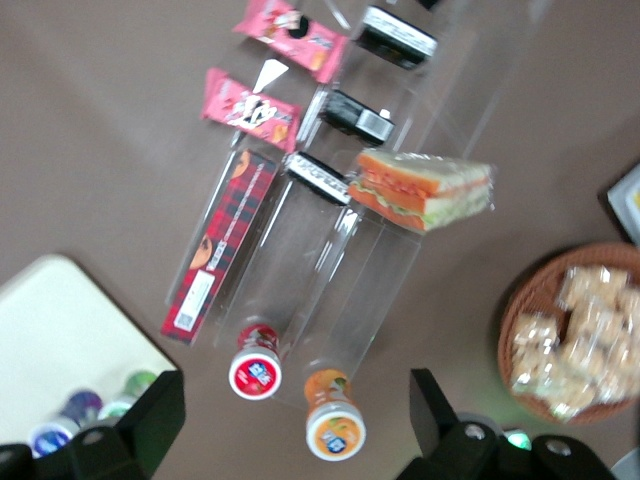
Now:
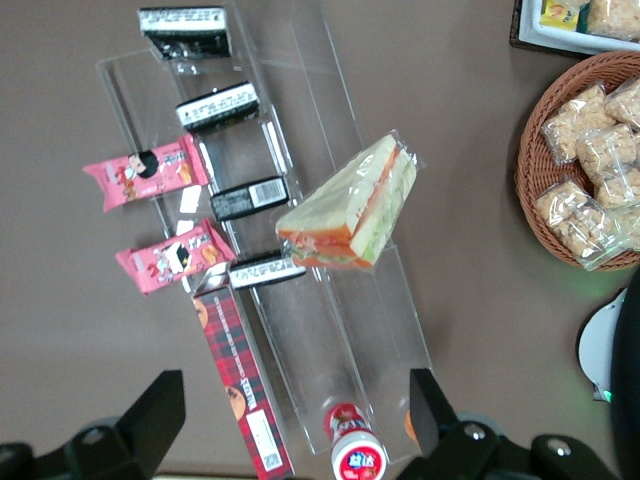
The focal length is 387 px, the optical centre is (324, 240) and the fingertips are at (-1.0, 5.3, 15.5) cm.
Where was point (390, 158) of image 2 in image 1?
[481, 180]
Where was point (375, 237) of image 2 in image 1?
[440, 214]
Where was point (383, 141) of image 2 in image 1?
[485, 165]
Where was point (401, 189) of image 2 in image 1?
[470, 206]
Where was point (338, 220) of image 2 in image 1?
[434, 176]
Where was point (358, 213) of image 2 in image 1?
[447, 186]
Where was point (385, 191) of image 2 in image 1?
[465, 195]
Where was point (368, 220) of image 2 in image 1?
[445, 199]
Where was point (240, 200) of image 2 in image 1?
[351, 111]
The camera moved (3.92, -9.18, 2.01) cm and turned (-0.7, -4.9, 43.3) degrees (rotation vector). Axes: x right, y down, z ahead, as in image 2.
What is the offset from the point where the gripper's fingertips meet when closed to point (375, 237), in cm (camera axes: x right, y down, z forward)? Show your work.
In image 1: (440, 214)
Lens distortion: small
Corrected for the turn = (440, 214) rotated by (0.7, 4.9, -43.3) degrees = (421, 122)
Disparity in y = 122 - 237 = -115 px
Pixels from centre = 122 - 240 = -118 px
Depth = (focal length * move down - pixels from centre * move ahead) / disparity = (387 * (-9.18) - (-118) * 2.01) / (-115) = (-3552.66 - (-237.18)) / (-115) = -3315.48 / (-115) = 28.8 cm
Right of the camera = (x - centre x) * depth / focal length = (375 - 324) * 28.8 / 387 = 3.8 cm
Down from the camera = (y - centre y) * depth / focal length = (237 - 240) * 28.8 / 387 = -0.2 cm
Offset = (right, down, depth) - fingertips = (3.8, -0.2, 28.8) - (-1.0, 5.3, 15.5) = (4.8, -5.5, 13.3) cm
Between the fingers? no
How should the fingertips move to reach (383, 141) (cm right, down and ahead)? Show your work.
In image 1: (485, 165)
Lens distortion: small
Corrected for the turn = (485, 165) rotated by (0.7, 4.9, -43.3) degrees = (421, 53)
Disparity in y = 53 - 141 = -88 px
Pixels from centre = 53 - 240 = -187 px
Depth = (focal length * move down - pixels from centre * move ahead) / disparity = (387 * (-9.18) - (-187) * 2.01) / (-88) = (-3552.66 - (-375.87)) / (-88) = -3176.79 / (-88) = 36.1 cm
Right of the camera = (x - centre x) * depth / focal length = (383 - 324) * 36.1 / 387 = 5.5 cm
Down from the camera = (y - centre y) * depth / focal length = (141 - 240) * 36.1 / 387 = -9.2 cm
Offset = (right, down, depth) - fingertips = (5.5, -9.2, 36.1) - (-1.0, 5.3, 15.5) = (6.5, -14.5, 20.6) cm
Between the fingers? no
